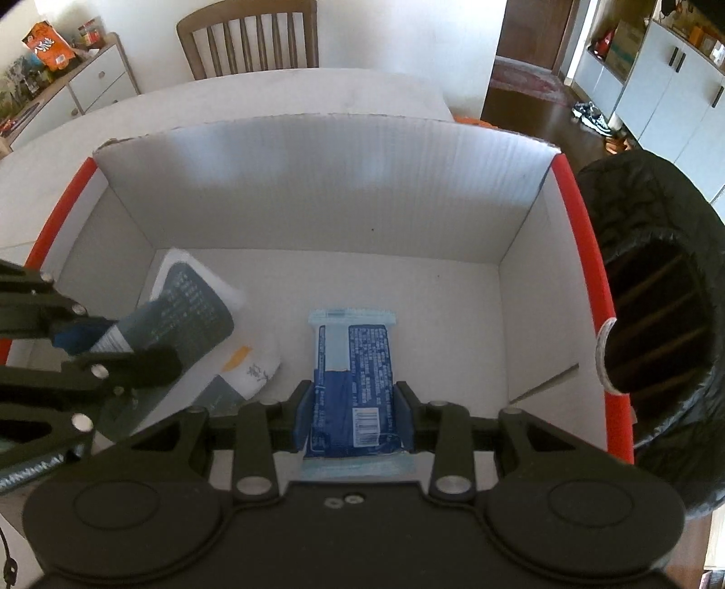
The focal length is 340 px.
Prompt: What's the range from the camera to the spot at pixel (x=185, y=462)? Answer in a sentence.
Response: The spot at pixel (x=185, y=462) lies at roughly 6.0 centimeters from the camera.

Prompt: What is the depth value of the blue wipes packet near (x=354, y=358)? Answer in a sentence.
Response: The range from the camera to the blue wipes packet near (x=354, y=358) is 15.6 centimeters.

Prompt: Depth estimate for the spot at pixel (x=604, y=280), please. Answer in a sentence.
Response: In camera coordinates, the spot at pixel (x=604, y=280) has a depth of 10.2 centimeters.

